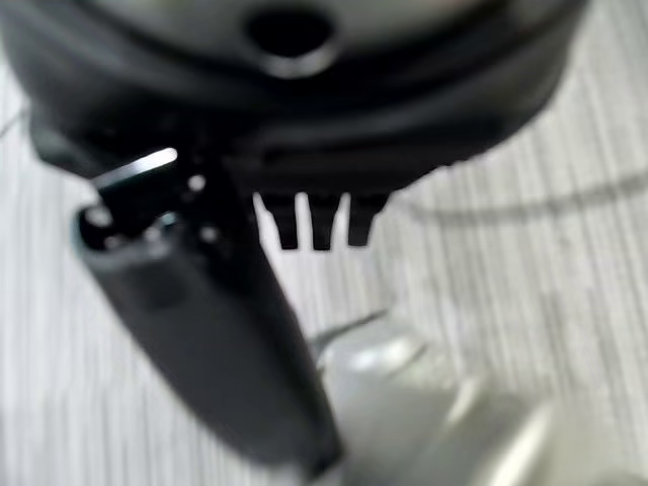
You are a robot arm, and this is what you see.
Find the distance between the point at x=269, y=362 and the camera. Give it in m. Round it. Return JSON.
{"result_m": 0.08}
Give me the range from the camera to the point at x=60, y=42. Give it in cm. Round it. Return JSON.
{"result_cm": 4}
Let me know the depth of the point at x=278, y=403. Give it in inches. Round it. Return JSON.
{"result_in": 3}
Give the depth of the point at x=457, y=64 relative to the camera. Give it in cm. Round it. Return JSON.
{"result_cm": 4}
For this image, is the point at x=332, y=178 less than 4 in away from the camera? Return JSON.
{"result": true}
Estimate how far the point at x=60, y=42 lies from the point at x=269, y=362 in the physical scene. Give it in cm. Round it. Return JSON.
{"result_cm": 7}
